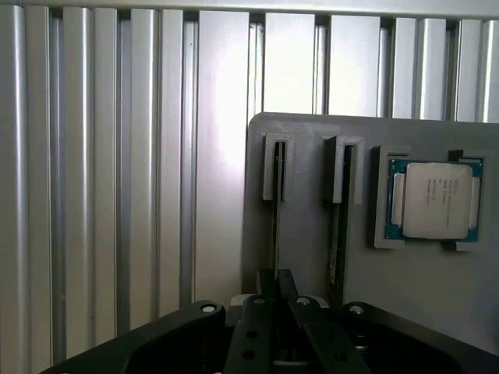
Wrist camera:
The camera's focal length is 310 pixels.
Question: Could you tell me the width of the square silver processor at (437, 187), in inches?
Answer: 1.5 inches.

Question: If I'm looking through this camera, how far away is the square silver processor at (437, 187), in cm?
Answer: 16.7 centimeters.

